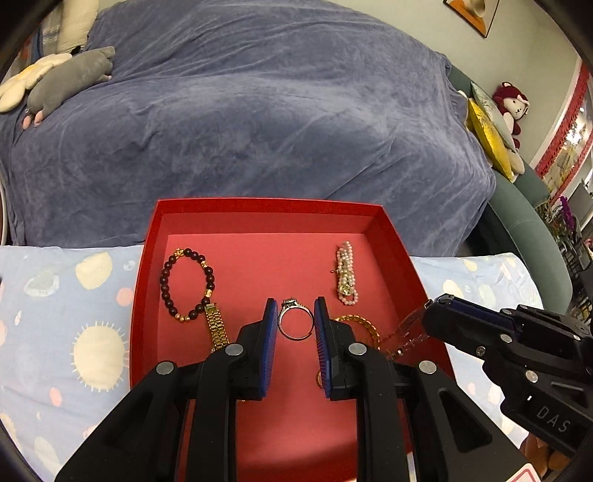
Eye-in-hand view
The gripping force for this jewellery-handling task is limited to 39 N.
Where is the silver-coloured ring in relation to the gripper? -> Between the gripper's two fingertips.
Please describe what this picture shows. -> A black gripper holds a ring above an open red box containing several pieces of jewellery, with a sofa covered by a blue-grey blanket in the background.
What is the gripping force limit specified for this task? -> 39 N.
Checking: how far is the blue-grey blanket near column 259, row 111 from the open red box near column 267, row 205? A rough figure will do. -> 41 centimeters
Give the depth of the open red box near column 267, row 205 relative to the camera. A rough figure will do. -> 22 centimeters
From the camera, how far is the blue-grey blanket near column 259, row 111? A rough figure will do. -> 49 centimeters
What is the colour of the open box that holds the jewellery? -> The open box is red.
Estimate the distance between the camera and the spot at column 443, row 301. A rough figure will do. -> 11 centimeters
